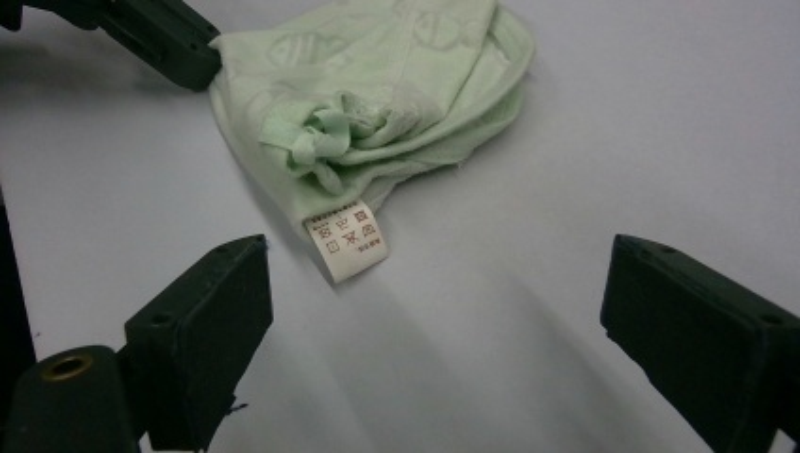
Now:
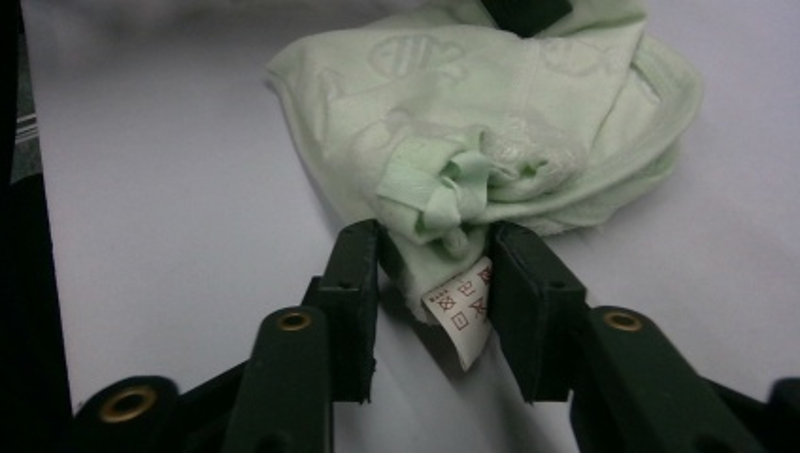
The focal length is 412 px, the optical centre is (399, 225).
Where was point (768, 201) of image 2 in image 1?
[593, 133]
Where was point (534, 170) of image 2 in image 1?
[386, 120]
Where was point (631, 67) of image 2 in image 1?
[488, 37]
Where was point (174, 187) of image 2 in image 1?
[113, 171]
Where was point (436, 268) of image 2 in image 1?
[316, 201]
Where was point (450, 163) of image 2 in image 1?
[311, 116]
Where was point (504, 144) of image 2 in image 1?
[367, 104]
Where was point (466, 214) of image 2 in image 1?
[325, 151]
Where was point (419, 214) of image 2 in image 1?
[289, 152]
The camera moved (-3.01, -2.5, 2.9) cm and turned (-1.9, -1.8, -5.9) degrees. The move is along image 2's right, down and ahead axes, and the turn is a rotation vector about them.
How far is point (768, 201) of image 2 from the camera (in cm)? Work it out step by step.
Match in image 1: (593, 133)
Lens distortion: small
With the camera's turn undone = (593, 133) rotated by (1.9, 1.8, 5.9) degrees = (620, 139)
Shift in x = 620 - 768 = -148 px
Pixels from centre = 620 - 399 = 221 px
Depth = (focal length × move right - pixels from centre × move ahead) / shift = (412 × (-3.01) - 221 × 2.9) / (-148) = (-1240.12 - 640.9) / (-148) = -1881.02 / (-148) = 12.7 cm
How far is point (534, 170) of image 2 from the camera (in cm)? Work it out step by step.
Match in image 1: (386, 120)
Lens distortion: small
With the camera's turn undone = (386, 120) rotated by (1.9, 1.8, 5.9) degrees = (411, 105)
Shift in x = 411 - 534 = -123 px
Pixels from centre = 411 - 399 = 12 px
Depth = (focal length × move right - pixels from centre × move ahead) / shift = (412 × (-3.01) - 12 × 2.9) / (-123) = (-1240.12 - 34.8) / (-123) = -1274.92 / (-123) = 10.4 cm
